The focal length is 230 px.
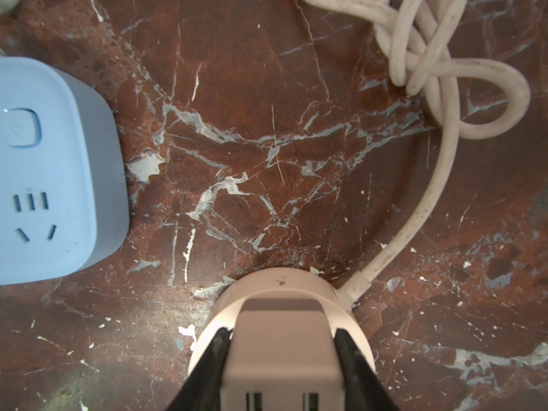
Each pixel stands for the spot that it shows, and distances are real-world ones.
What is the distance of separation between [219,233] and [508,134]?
0.611ft

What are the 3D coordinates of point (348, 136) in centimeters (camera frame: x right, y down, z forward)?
(4.5, -3.9, 13.8)

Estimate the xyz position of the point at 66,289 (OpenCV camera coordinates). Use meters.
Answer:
(-0.129, 0.049, 0.147)

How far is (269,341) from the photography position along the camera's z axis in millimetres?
81

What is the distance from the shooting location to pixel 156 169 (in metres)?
0.140

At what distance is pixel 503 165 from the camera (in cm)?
14.0

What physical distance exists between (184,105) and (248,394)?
13.5cm

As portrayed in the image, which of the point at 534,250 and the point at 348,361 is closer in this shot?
the point at 348,361

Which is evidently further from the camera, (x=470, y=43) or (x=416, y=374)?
(x=416, y=374)

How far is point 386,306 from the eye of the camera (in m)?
0.149

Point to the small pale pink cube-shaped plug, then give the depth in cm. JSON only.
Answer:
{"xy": [281, 359], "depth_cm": 7.5}

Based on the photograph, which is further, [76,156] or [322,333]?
[76,156]

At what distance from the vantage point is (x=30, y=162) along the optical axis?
4.31 inches

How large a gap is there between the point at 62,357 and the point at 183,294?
89mm

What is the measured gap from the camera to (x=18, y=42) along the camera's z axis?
133 mm

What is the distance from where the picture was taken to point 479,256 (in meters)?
0.146

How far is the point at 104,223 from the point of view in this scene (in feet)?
0.391

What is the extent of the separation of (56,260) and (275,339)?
0.368ft
